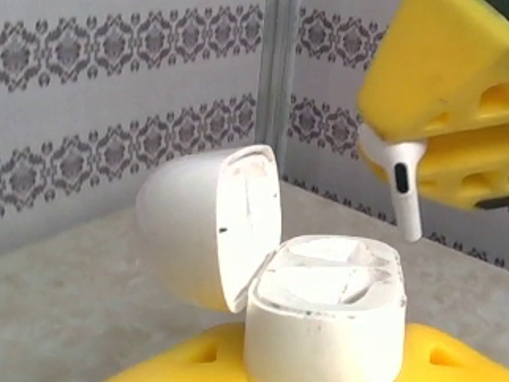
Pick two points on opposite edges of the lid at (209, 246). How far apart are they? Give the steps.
Physical span ≈ 2.1 cm
Edge pixels: (204, 153), (213, 307)
Span in the image = √((213 - 204)² + (307 - 153)²) = 154 px
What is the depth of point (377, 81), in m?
0.145
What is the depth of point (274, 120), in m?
0.967
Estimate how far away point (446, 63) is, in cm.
13.3
